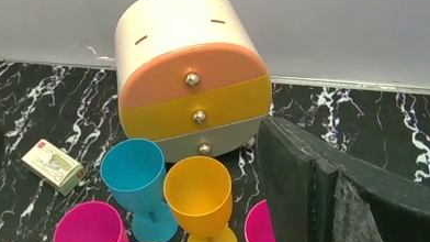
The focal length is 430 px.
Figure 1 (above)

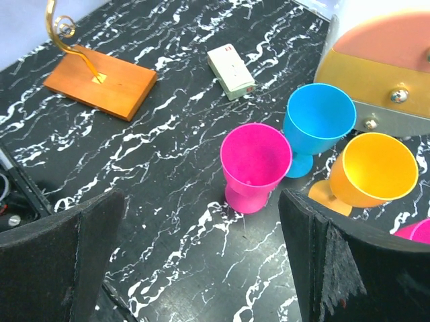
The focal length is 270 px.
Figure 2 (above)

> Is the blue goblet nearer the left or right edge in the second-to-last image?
Left
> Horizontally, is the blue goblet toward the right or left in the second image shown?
Right
